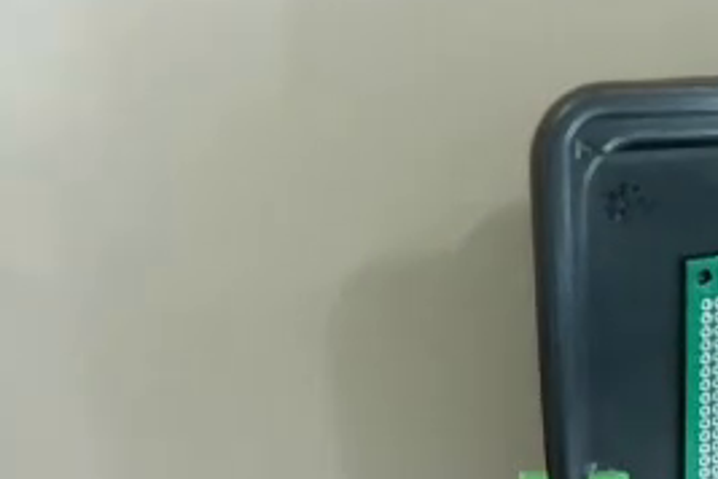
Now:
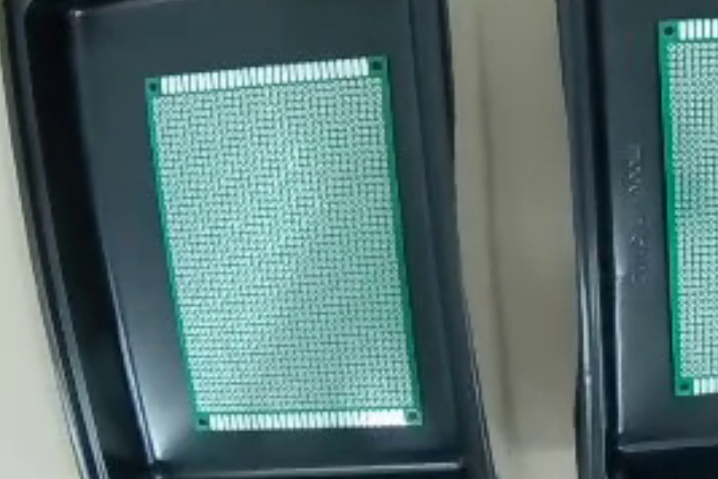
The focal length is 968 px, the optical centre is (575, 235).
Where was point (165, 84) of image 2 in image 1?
out of view
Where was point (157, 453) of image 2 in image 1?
out of view
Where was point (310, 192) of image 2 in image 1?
out of view
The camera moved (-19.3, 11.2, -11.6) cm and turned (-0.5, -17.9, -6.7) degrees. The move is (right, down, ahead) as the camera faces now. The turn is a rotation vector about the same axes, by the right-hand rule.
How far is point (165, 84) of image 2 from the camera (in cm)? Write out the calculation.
Match in image 1: out of view, so can't triangulate
Estimated depth ~ 28.4 cm
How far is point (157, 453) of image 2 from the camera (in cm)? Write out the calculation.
Match in image 1: out of view, so can't triangulate
Estimated depth ~ 31.2 cm
